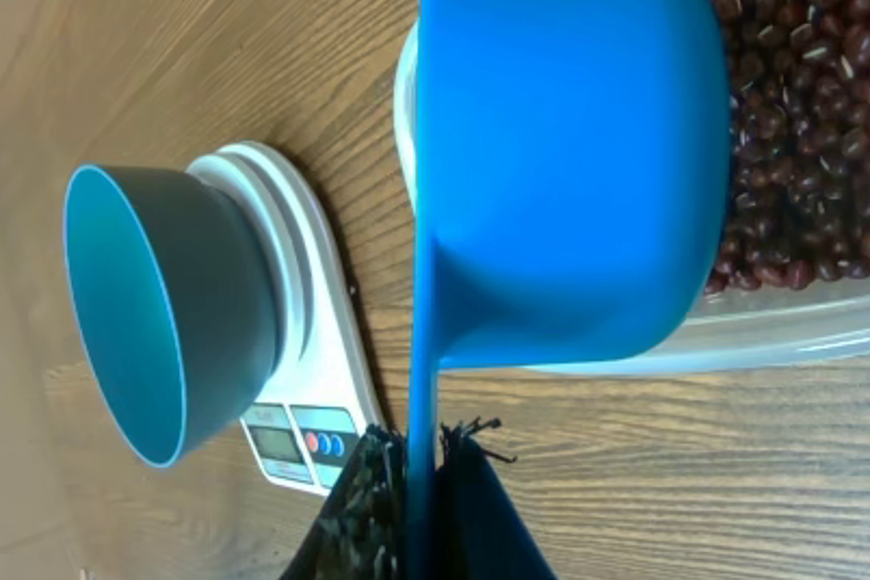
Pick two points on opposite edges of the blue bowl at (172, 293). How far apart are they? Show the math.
Physical size ≈ 13.8 cm
Opposite edges: (144, 170), (204, 440)
Apparent size = √((204 - 144)² + (440 - 170)²) = 277 px
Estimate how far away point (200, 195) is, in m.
0.360
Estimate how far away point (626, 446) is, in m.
0.273
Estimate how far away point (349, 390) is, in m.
0.374
